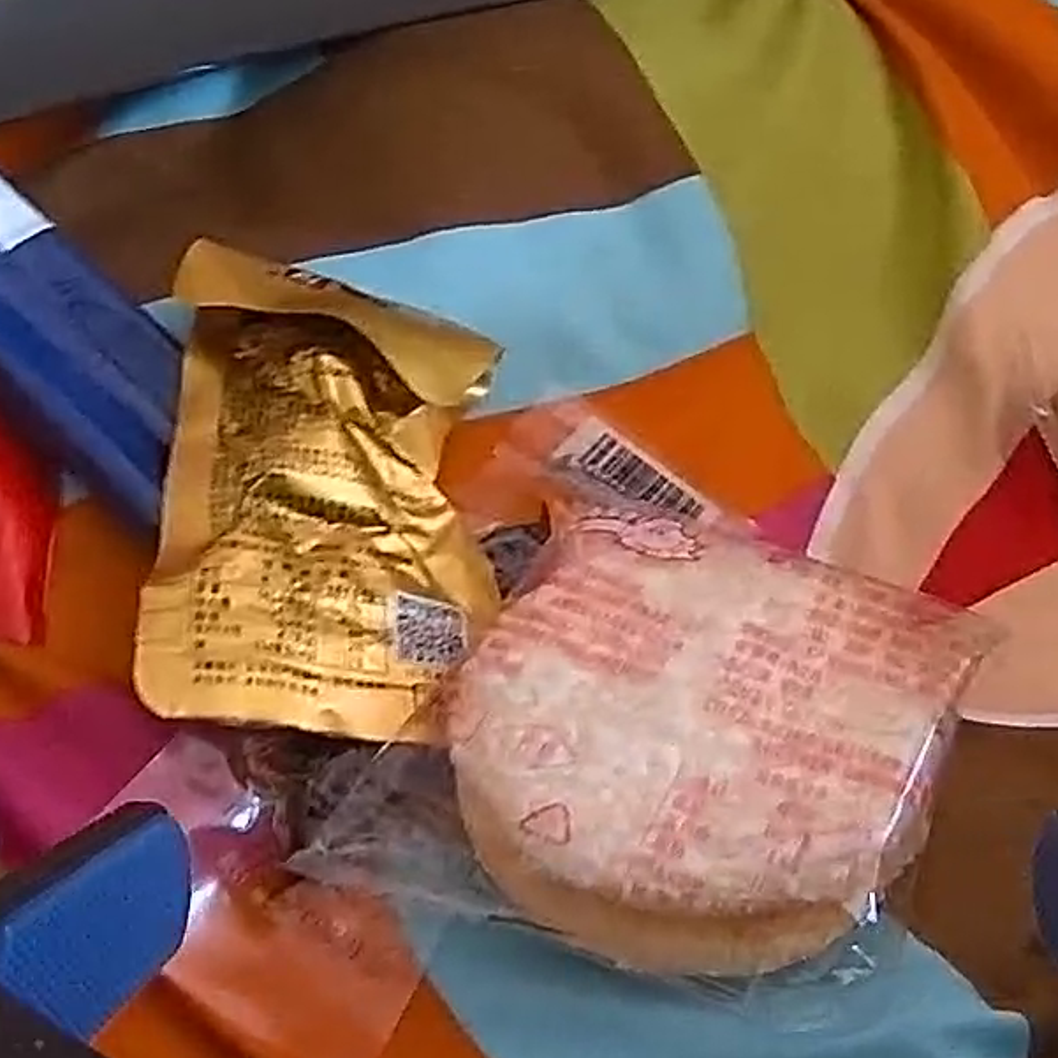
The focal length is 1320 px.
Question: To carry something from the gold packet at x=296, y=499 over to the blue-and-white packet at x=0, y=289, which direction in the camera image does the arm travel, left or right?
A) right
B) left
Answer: B)

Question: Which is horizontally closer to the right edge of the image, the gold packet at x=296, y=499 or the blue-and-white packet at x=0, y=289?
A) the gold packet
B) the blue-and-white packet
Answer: A)

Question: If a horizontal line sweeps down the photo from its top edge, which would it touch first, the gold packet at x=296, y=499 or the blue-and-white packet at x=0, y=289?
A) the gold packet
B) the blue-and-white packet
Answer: B)

